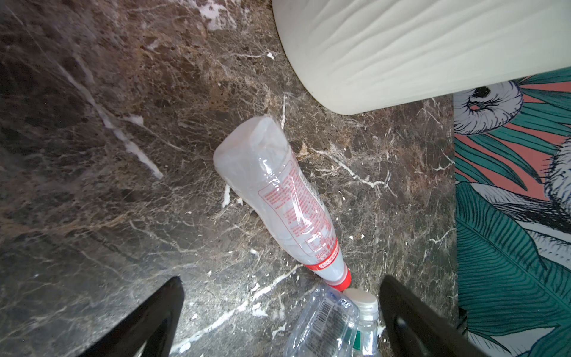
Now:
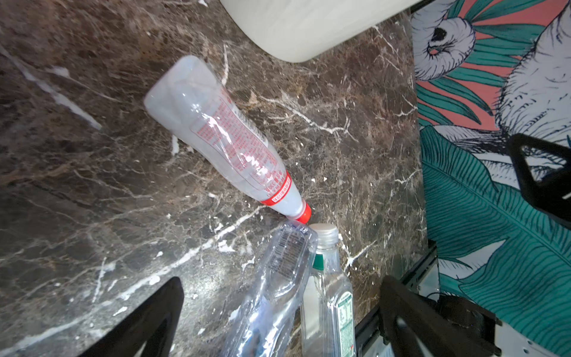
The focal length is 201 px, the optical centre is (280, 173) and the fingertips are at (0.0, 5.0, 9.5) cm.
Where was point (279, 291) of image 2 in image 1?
out of view
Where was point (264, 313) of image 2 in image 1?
out of view
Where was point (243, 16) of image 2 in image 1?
[307, 72]
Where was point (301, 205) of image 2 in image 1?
[343, 270]
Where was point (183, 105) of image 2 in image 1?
[258, 169]
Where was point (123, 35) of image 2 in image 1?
[197, 85]
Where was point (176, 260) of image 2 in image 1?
[209, 324]
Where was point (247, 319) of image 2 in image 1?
out of view
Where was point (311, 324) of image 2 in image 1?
out of view
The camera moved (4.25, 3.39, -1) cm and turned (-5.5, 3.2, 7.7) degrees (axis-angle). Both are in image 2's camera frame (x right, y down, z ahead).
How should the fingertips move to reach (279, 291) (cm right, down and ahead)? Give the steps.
Same point in image 1: out of view, so can't triangulate
Depth by eye ≈ 19.8 cm
Right of the camera ≈ -0.1 cm
Down from the camera ≈ 10.9 cm
From the fingertips = (right, down, depth) - fingertips = (-0.1, 10.9, 19.8) - (0.0, 5.0, 9.5) = (-0.1, 5.9, 10.3) cm
Between the fingers? no
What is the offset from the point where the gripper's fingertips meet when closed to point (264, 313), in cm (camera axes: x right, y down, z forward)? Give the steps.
Same point in image 1: out of view, so can't triangulate
Depth by eye ≈ 19.3 cm
Right of the camera ≈ -1.5 cm
Down from the camera ≈ 12.7 cm
From the fingertips = (right, down, depth) - fingertips = (-1.5, 12.7, 19.3) - (0.0, 5.0, 9.5) = (-1.5, 7.7, 9.8) cm
Between the fingers? no
